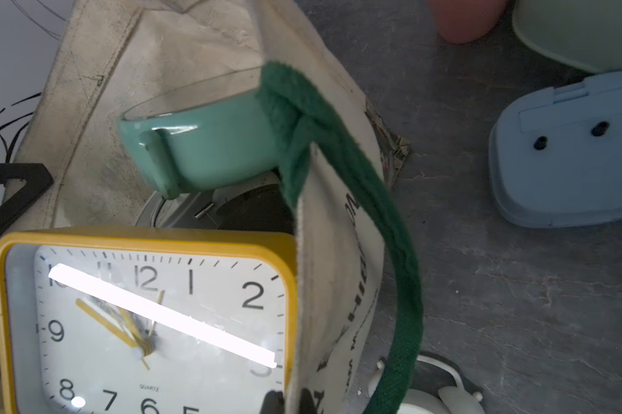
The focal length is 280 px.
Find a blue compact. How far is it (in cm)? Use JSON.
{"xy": [587, 144], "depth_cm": 18.4}
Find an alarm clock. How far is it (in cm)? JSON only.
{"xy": [148, 321], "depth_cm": 12.0}
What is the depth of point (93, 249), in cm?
11.7
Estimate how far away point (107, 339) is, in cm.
12.6
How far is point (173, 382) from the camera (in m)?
0.121
